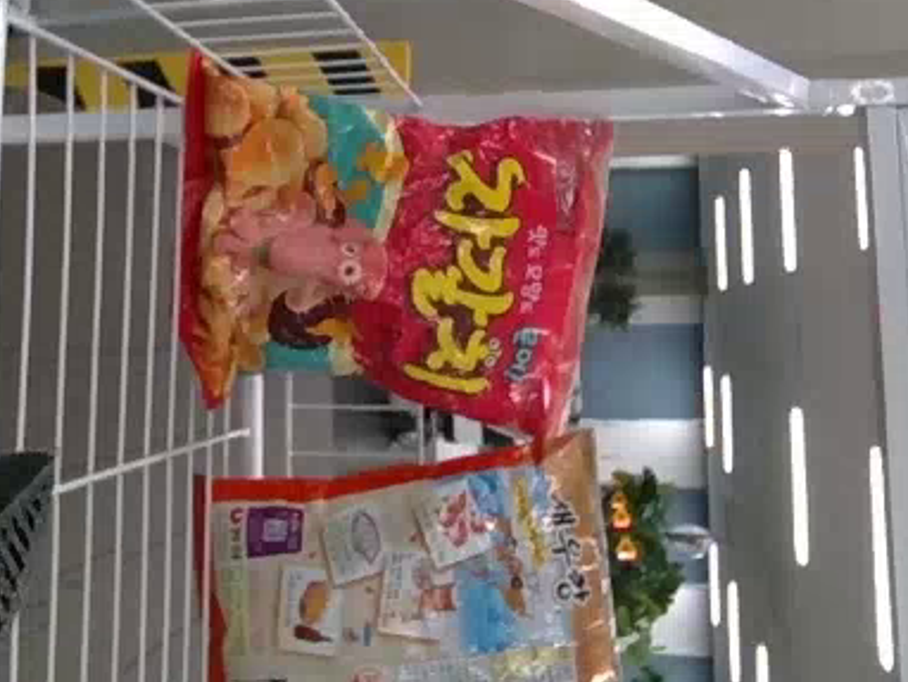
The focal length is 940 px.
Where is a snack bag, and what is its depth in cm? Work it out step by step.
Pixel: (414, 614)
Endpoints: (209, 641), (612, 608)
Size in the image = √((612 - 209)² + (641 - 608)²) = 404 px
True size ≈ 20.1 cm
Distance = focal length · true size / size in the image = 940 · 20.1 / 404 = 46.8 cm
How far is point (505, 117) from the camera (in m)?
0.487
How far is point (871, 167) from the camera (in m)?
0.491
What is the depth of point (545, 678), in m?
0.447
